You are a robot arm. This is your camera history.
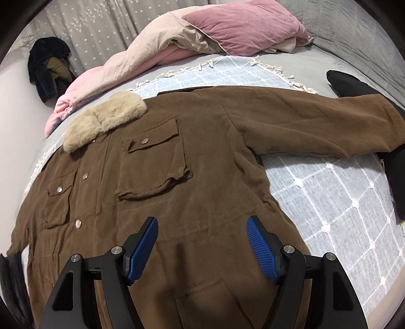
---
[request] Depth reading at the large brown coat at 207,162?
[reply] about 200 millimeters
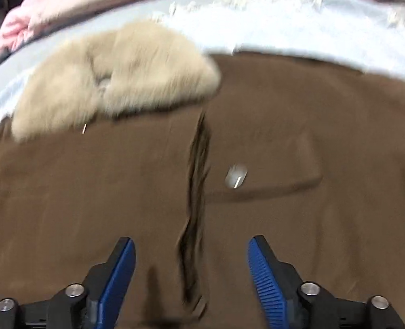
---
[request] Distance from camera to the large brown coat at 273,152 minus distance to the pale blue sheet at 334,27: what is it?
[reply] about -128 millimeters
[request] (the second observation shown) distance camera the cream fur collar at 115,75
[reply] about 256 millimeters
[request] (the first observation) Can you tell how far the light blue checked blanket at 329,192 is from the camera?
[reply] about 158 millimeters
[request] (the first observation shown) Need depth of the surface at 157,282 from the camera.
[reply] about 129 millimeters
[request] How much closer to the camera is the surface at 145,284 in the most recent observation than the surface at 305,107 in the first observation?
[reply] 59 millimeters
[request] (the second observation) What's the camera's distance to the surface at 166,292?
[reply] about 144 millimeters
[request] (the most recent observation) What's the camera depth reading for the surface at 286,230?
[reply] about 152 millimeters
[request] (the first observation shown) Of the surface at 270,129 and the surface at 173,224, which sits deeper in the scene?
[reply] the surface at 270,129
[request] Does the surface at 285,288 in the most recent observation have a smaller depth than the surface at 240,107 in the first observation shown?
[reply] yes
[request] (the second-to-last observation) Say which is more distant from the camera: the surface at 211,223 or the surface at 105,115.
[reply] the surface at 105,115
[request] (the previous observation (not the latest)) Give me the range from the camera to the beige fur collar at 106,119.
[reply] about 318 millimeters
